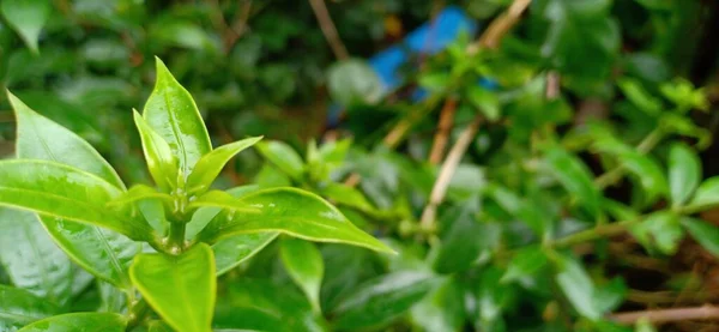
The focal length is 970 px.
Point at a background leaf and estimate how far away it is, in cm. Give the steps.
Location: (304, 267)
Edge pixels: (291, 239), (320, 312)
Apparent size = sqrt((320 - 291)^2 + (312 - 239)^2) = 79 px
True size: about 3.8 cm
Depth = focal length * true size / apparent size = 970 * 3.8 / 79 = 46.7 cm
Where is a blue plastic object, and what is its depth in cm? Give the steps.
Location: (416, 46)
Edge pixels: (327, 119), (466, 14)
Apparent size = sqrt((466 - 327)^2 + (119 - 14)^2) = 174 px
True size: about 17.1 cm
Depth = focal length * true size / apparent size = 970 * 17.1 / 174 = 95.3 cm
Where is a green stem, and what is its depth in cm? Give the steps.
Location: (593, 234)
Edge pixels: (549, 245), (640, 221)
Apparent size = sqrt((640 - 549)^2 + (245 - 221)^2) = 94 px
True size: about 5.5 cm
Depth = focal length * true size / apparent size = 970 * 5.5 / 94 = 56.8 cm
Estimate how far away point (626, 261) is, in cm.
72.9
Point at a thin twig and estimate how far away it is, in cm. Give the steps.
Location: (448, 173)
Edge pixels: (422, 227), (477, 115)
Apparent size = sqrt((477 - 422)^2 + (227 - 115)^2) = 125 px
True size: about 8.1 cm
Depth = focal length * true size / apparent size = 970 * 8.1 / 125 = 62.9 cm
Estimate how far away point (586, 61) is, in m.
0.641
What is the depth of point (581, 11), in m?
0.623
